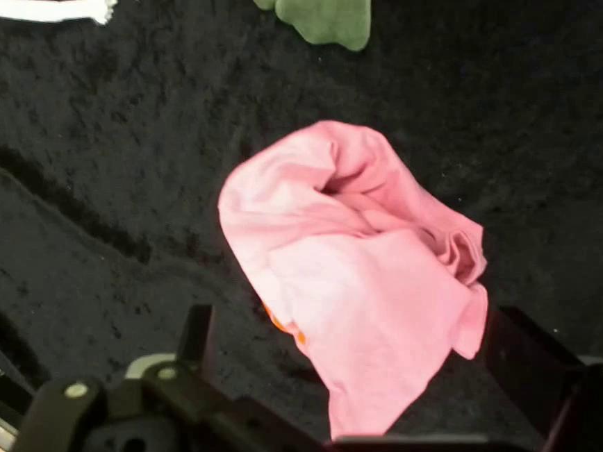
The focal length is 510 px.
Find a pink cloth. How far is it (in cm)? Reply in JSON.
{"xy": [357, 252], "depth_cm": 27.1}
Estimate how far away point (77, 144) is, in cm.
38.8
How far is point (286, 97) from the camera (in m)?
0.35
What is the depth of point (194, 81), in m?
0.36
